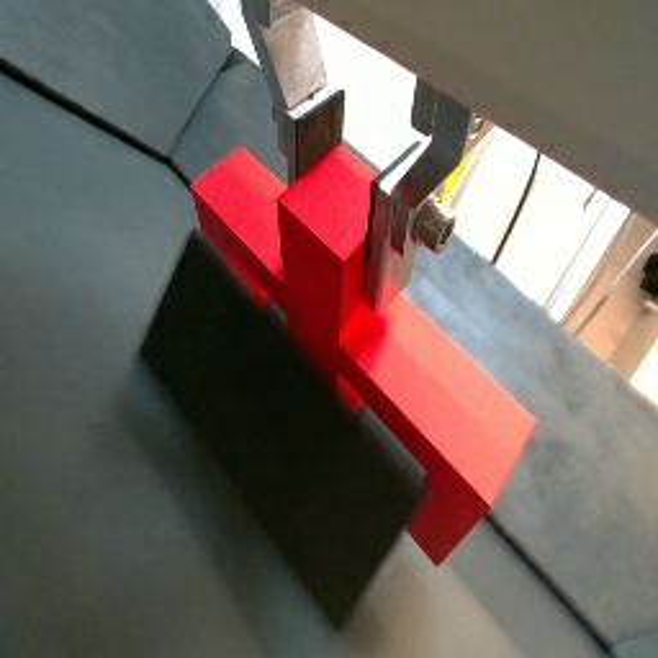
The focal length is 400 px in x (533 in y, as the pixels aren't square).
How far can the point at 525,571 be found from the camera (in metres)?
0.305

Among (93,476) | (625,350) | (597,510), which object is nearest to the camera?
(93,476)

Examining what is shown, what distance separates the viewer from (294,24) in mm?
120

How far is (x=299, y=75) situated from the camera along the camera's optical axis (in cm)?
12.6

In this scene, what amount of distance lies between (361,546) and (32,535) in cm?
9.2

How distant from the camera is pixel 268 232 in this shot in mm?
171

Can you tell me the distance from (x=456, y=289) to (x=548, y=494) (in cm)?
17.4

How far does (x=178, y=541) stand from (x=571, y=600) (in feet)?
1.045

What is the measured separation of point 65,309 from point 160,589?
0.335 ft

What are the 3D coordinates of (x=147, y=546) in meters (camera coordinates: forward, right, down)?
(0.113, -0.049, 0.046)

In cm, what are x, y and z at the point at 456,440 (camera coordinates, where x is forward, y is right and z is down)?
(13.2, 4.4, 2.7)

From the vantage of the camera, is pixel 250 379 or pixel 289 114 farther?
pixel 250 379

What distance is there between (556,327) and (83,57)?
1.686 ft

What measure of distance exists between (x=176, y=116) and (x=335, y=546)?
470 millimetres

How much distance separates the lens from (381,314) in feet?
0.501

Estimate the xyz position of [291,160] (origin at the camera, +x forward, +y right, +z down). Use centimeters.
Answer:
(13.4, -1.0, -4.3)

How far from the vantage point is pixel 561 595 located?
0.309 meters

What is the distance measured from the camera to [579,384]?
15.62 inches

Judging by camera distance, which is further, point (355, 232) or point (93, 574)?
point (355, 232)

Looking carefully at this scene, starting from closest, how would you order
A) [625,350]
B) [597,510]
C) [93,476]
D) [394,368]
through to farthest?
[93,476] < [394,368] < [597,510] < [625,350]

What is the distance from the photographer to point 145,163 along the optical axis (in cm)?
42.6

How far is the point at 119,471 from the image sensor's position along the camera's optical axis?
0.125 m

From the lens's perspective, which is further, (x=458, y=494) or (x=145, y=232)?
(x=145, y=232)
